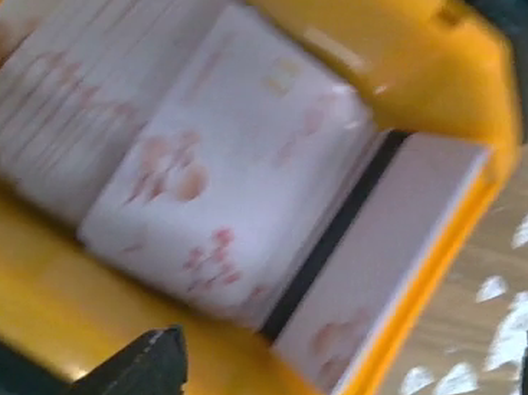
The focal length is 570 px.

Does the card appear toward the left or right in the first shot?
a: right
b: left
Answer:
a
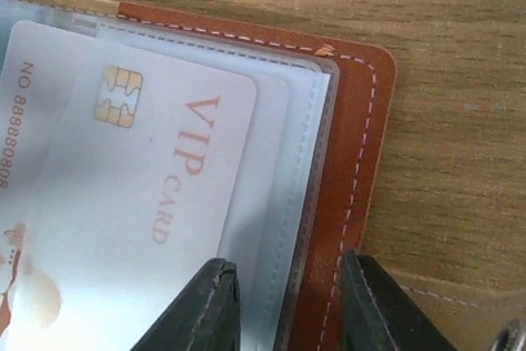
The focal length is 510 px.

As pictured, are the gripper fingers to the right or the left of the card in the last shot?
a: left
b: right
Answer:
b
